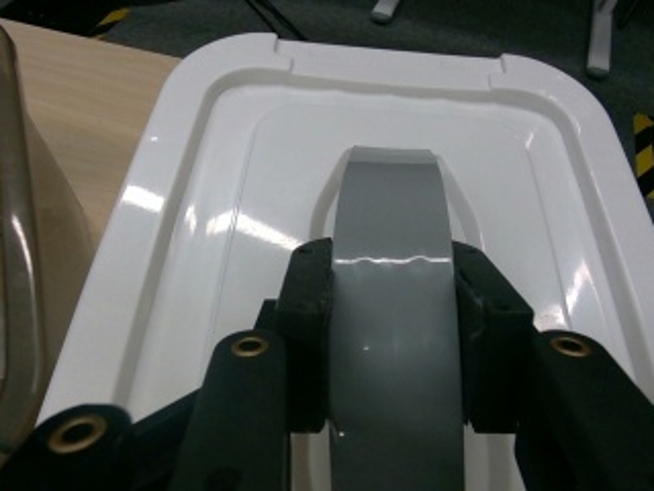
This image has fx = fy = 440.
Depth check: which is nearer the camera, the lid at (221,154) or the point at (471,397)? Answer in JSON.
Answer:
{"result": "point at (471,397)"}
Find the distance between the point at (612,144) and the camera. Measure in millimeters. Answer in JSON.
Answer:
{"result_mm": 206}
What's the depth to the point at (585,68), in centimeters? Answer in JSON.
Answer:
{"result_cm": 142.8}
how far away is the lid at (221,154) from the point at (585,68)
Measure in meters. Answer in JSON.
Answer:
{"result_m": 1.612}
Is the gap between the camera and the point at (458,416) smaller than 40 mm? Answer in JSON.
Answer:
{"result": false}
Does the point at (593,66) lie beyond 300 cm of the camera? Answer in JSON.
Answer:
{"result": false}
